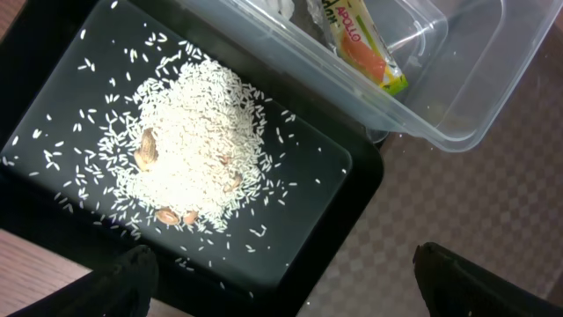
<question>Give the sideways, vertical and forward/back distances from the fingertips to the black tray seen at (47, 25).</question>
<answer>Move the gripper 16.5 centimeters left, 6.9 centimeters up and 14.9 centimeters forward.</answer>
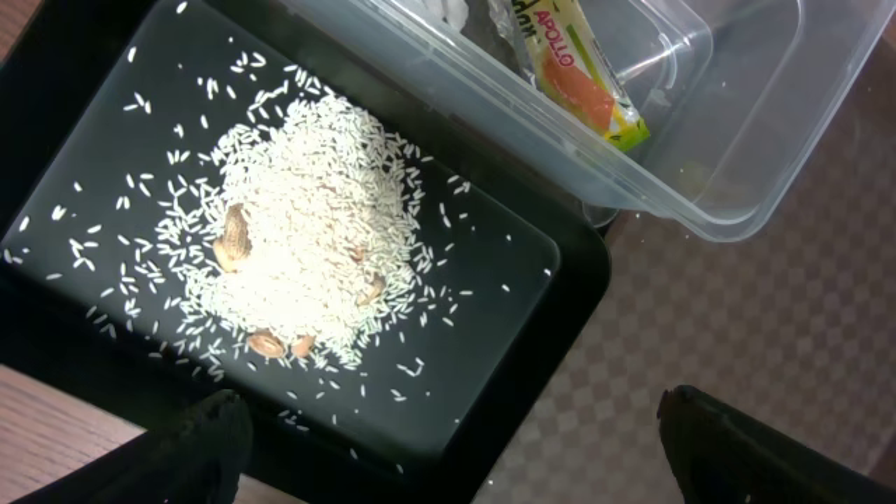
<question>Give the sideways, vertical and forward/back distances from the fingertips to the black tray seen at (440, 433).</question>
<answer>Move the gripper 0.6 centimeters left, 14.0 centimeters down and 12.2 centimeters forward.</answer>
